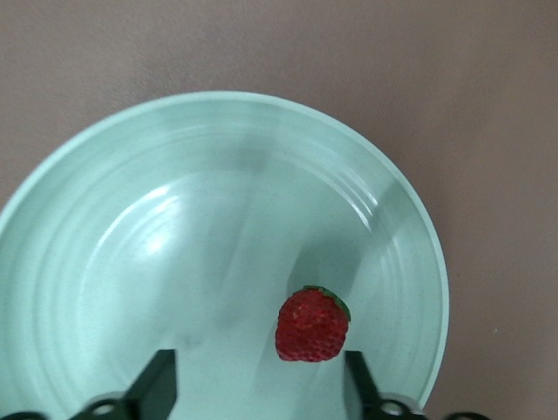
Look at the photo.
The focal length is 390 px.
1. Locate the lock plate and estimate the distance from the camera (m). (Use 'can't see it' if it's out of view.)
can't see it
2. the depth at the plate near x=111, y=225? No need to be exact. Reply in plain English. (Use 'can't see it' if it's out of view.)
Approximately 0.17 m.
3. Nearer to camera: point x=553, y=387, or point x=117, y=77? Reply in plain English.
Should be point x=117, y=77.
